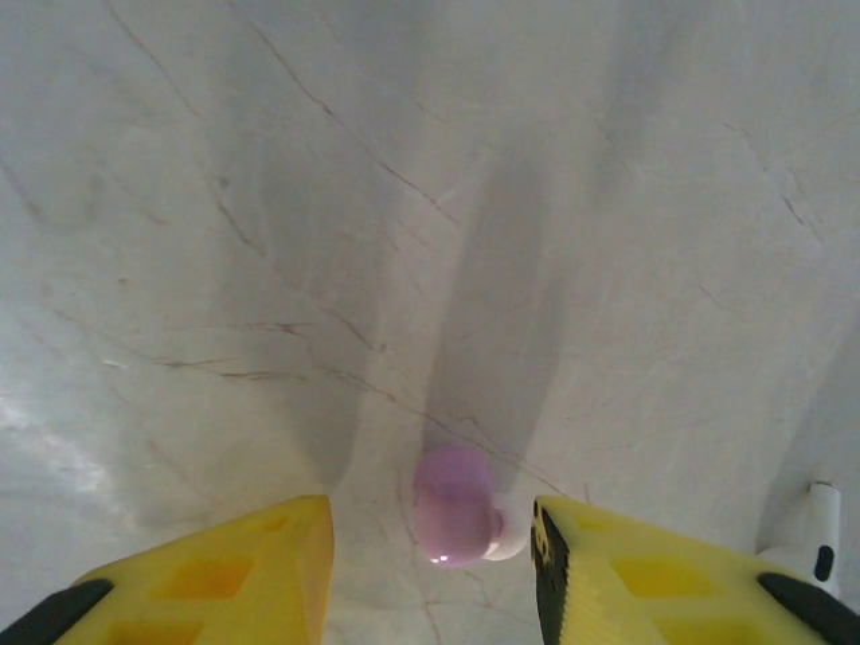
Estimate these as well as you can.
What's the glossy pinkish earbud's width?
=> About 1.7 centimetres
